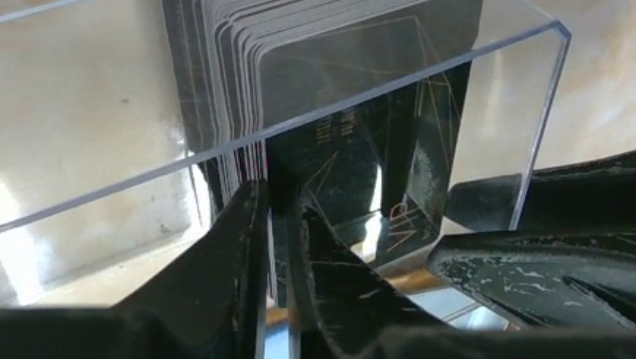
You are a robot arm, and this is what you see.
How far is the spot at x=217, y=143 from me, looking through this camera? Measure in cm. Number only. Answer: 15.1
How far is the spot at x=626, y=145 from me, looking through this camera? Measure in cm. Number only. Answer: 31.2
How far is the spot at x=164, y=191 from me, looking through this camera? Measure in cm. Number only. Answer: 18.6
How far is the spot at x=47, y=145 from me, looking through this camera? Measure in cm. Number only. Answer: 15.6
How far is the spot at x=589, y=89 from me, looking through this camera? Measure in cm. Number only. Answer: 26.4
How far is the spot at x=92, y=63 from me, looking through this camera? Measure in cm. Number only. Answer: 14.7
